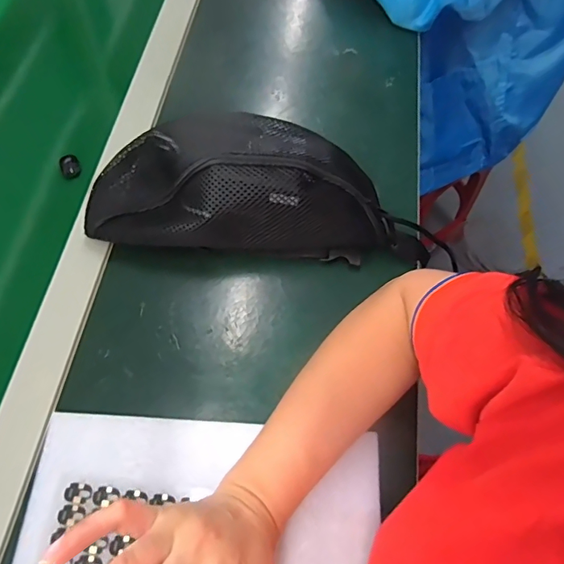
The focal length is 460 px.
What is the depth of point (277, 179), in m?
0.40
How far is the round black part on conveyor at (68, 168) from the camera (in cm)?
48.4
